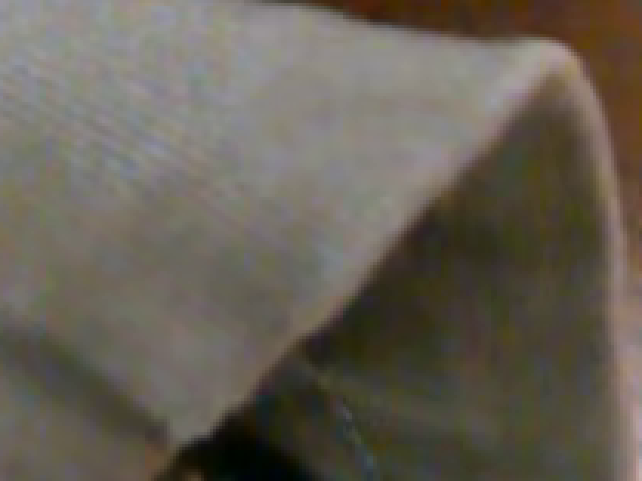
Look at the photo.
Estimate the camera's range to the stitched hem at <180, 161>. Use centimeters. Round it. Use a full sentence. Measured from the camera, the stitched hem at <180, 161> is 7 cm away.
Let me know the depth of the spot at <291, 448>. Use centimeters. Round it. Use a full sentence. From the lens, the spot at <291, 448> is about 9 cm away.
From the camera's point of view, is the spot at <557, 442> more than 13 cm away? no
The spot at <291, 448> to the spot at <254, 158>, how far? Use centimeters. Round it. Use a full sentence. As the crow flies, the spot at <291, 448> to the spot at <254, 158> is 3 cm.
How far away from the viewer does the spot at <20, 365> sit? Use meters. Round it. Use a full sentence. From the lens, the spot at <20, 365> is about 0.08 m away.
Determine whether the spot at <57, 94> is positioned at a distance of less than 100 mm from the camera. yes
